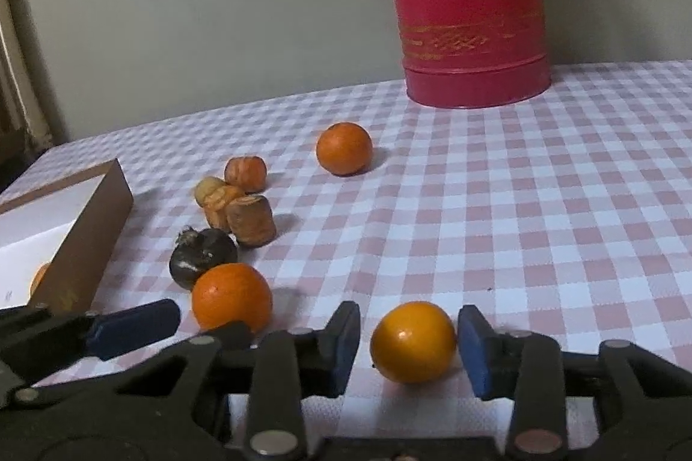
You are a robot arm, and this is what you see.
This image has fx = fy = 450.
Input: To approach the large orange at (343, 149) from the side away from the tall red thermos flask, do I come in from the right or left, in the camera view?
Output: left
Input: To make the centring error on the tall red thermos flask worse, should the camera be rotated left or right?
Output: left
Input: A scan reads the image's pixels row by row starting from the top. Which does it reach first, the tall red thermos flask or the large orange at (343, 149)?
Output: the tall red thermos flask
